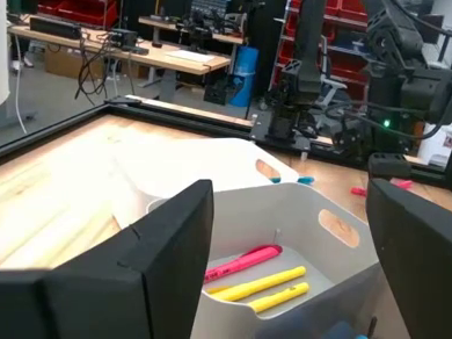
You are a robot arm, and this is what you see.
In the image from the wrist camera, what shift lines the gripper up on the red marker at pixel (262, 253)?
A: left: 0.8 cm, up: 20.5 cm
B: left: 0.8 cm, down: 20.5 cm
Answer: B
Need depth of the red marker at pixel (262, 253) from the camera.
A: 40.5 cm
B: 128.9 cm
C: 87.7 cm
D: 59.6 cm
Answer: A
